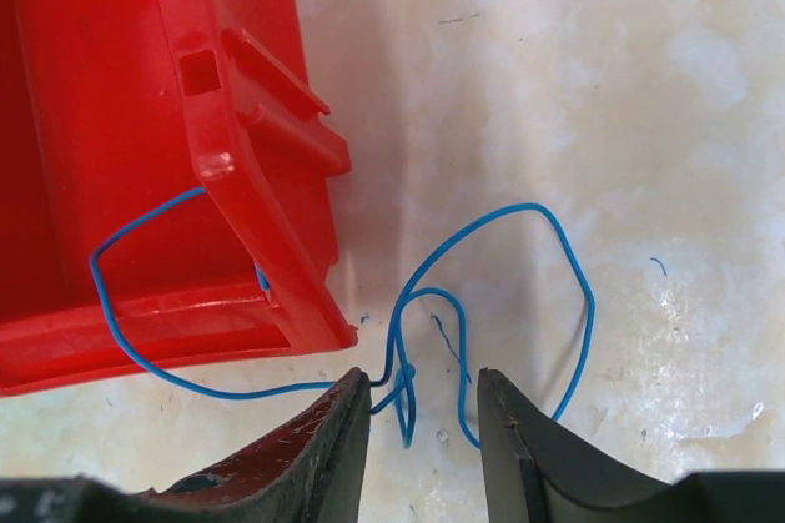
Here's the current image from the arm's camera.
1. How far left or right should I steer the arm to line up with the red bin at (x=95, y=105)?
113 mm to the left to line up with the red bin at (x=95, y=105).
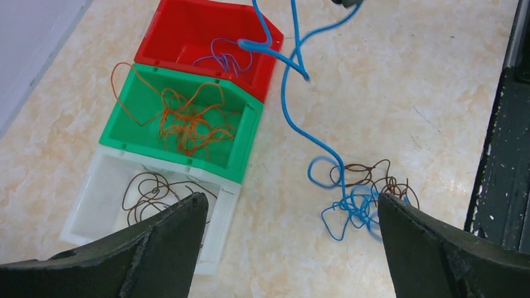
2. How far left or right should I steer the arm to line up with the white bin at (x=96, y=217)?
253 mm to the left to line up with the white bin at (x=96, y=217).
